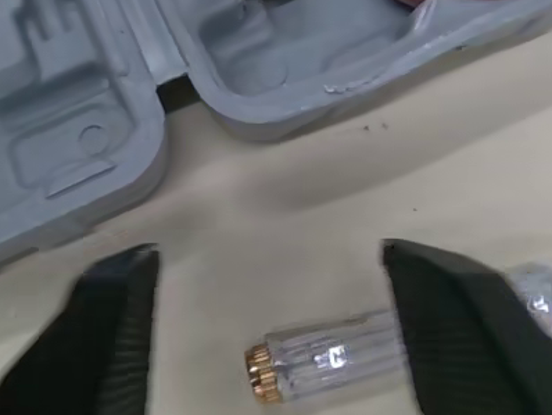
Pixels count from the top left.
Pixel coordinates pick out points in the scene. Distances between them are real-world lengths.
What distance separates the spot at pixel 402,135 from the spot at pixel 217,70? Don't use digits. Answer: Five centimetres.
What distance separates the spot at pixel 355,228 from the spot at pixel 548,253? Don't use digits. Answer: Five centimetres.
What distance separates the spot at pixel 305,161 from the spot at pixel 441,147? Don't use digits. Answer: Three centimetres.
What's the depth of the spot at pixel 217,70 in this frame? Don't use digits. Answer: Thirteen centimetres.
Estimate the distance from the camera to the spot at pixel 63,29. Don't use digits. Answer: Thirteen centimetres.
please estimate depth for the spot at pixel 548,253
Don't use digits. Answer: Fourteen centimetres.
Tell me how far into the scene the spot at pixel 305,161 sits, measured from the camera. Don't use digits. Answer: Fourteen centimetres.
Work out how far the spot at pixel 441,147 is from the camera's viewpoint. Don't use digits. Answer: Fourteen centimetres.
